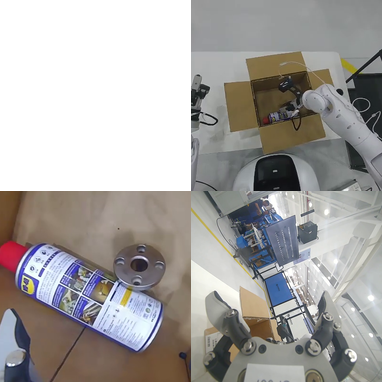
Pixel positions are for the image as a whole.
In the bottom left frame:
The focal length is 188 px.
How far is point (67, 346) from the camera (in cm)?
18.7
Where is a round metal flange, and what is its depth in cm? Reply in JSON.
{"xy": [140, 266], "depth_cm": 20.4}
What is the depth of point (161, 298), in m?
0.236
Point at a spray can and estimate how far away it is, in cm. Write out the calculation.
Pixel: (83, 296)
Edges: (0, 248), (157, 330)
Span in pixels = √((157 − 0)² + (330 − 248)²) = 177 px
Real span ≈ 19.0 cm
Distance = focal length × real span ÷ span in pixels = 188 × 19.0 ÷ 177 = 20.2 cm
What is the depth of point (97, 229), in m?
0.218
